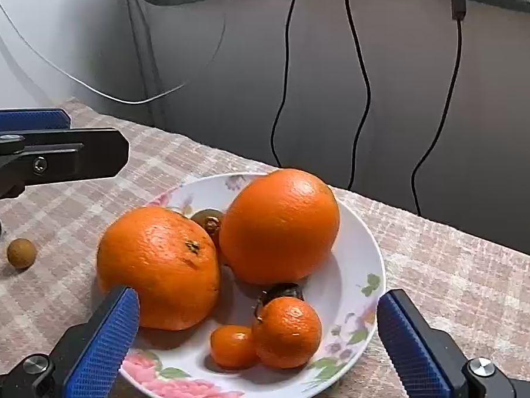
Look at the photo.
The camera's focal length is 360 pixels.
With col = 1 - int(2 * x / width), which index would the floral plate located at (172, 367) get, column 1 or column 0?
column 1
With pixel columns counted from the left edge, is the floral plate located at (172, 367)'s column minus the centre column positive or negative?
negative
